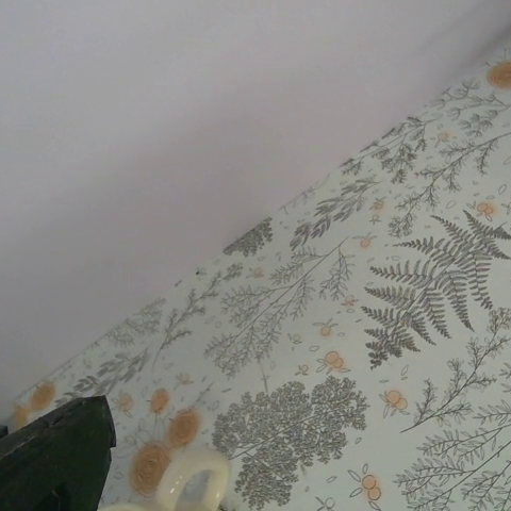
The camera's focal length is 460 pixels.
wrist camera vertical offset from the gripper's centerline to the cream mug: Down by 181 millimetres
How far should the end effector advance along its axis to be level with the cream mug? 144 millimetres
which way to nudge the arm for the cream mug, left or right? Left
